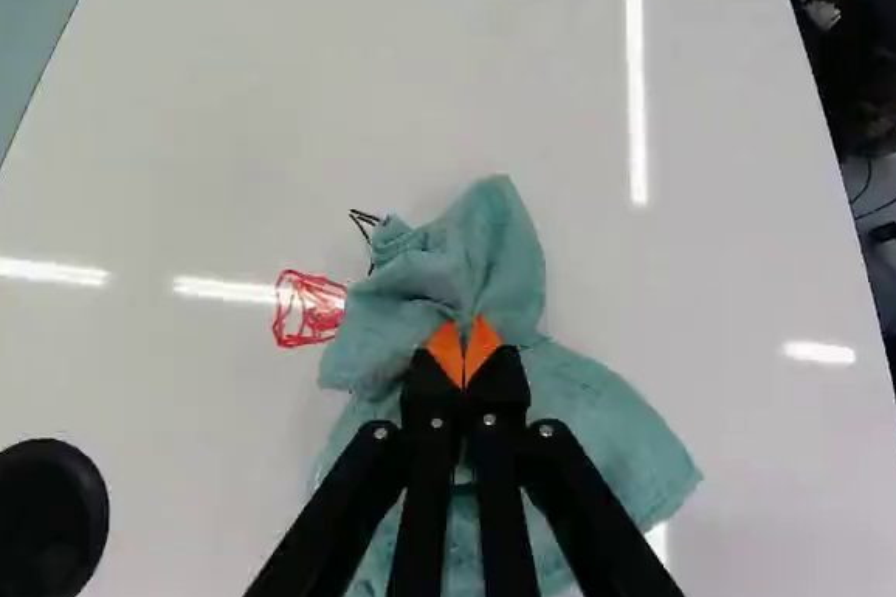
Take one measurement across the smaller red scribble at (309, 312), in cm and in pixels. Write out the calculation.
True span ~ 4.2 cm
Opposite edges: (307, 343), (312, 275)
Span in pixels = sqrt((312 - 307)**2 + (343 - 275)**2) = 68 px
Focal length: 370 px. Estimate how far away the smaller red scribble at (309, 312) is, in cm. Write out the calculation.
Distance = focal length * true span / span in pixels = 370 * 4.2 / 68 = 22.9 cm
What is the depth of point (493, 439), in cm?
12.1
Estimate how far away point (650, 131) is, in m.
0.273
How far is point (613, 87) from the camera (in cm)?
28.3
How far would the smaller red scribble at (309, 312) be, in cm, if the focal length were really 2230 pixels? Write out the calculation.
Distance = focal length * true span / span in pixels = 2230 * 4.2 / 68 = 137.7 cm
